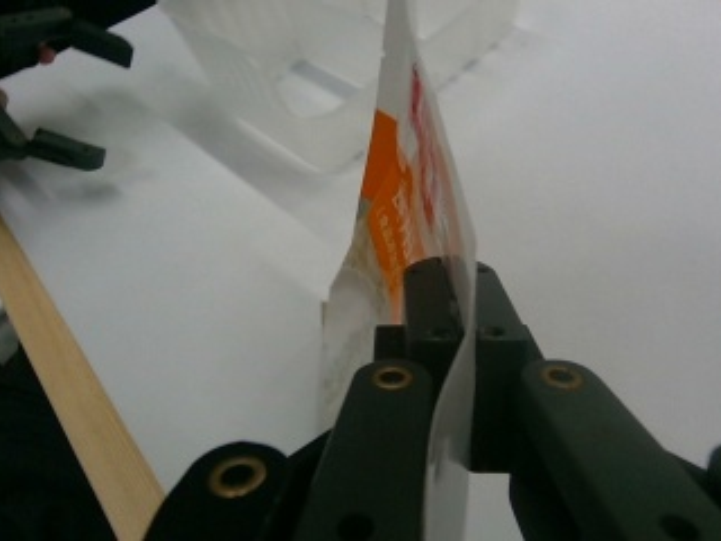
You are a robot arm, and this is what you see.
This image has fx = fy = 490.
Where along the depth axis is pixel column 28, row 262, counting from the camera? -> about 345 mm
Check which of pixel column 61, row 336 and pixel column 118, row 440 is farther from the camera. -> pixel column 61, row 336
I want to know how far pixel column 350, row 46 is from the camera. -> about 358 mm
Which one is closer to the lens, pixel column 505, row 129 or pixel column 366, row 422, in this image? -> pixel column 366, row 422
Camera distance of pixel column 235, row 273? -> about 305 mm
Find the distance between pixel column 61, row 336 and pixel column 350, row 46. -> about 269 mm
